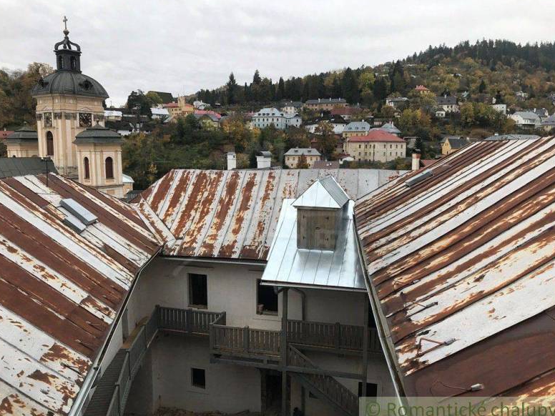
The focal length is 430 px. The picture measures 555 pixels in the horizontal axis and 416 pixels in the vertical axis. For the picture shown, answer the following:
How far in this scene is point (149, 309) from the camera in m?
14.1

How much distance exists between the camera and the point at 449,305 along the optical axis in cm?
480

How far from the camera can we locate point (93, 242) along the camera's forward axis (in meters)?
10.1

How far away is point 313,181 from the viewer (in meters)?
14.8

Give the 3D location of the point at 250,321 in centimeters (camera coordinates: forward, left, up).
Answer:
(1342, 84, -357)

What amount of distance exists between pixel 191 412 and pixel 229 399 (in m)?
1.43

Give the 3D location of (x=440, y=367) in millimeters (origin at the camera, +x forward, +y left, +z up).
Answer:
(3978, -1518, -1485)

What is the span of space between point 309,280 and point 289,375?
3724 mm

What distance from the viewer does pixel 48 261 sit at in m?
8.13

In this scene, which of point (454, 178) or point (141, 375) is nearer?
point (454, 178)

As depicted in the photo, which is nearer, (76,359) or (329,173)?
(76,359)

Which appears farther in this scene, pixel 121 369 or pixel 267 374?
pixel 267 374

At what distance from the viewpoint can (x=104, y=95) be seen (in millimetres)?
34252

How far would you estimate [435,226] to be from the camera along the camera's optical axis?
7.38 m

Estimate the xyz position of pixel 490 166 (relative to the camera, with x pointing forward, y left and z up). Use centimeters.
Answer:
(924, -463, 89)

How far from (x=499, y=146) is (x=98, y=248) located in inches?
407

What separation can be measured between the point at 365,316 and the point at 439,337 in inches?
231

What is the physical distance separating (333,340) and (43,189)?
8724mm

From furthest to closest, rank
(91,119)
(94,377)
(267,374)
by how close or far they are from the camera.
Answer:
(91,119) → (267,374) → (94,377)

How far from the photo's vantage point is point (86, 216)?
427 inches

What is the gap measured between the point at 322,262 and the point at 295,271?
2.51 ft

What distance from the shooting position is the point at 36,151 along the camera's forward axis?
1489 inches

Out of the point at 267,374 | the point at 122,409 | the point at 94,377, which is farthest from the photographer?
the point at 267,374
